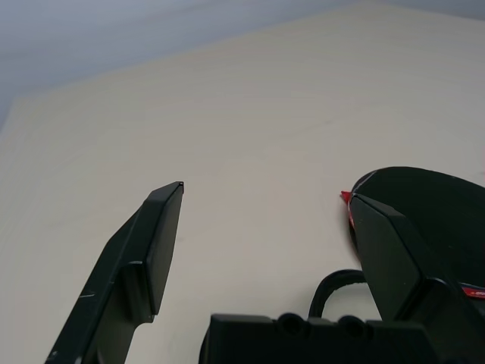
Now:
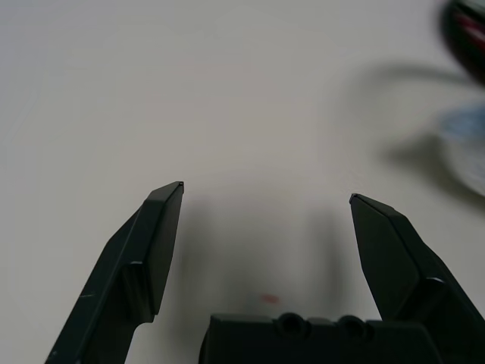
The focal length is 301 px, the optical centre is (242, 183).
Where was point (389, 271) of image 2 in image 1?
on the gripper
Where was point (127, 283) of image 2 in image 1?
on the gripper
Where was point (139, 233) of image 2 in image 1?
on the gripper
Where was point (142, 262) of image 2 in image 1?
on the gripper
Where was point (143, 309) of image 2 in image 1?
on the gripper
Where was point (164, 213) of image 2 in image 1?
on the gripper
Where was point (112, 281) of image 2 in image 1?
on the gripper
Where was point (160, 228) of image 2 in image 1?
on the gripper
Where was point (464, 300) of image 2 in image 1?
on the gripper
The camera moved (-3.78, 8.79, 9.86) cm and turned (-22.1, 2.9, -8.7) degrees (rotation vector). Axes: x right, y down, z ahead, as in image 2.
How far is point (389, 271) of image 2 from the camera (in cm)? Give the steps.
Match in image 1: it moves with the camera, so can't triangulate
Depth by eye: about 9.3 cm
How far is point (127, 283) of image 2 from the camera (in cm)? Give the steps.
Match in image 1: it moves with the camera, so can't triangulate
Depth by eye: about 7.8 cm
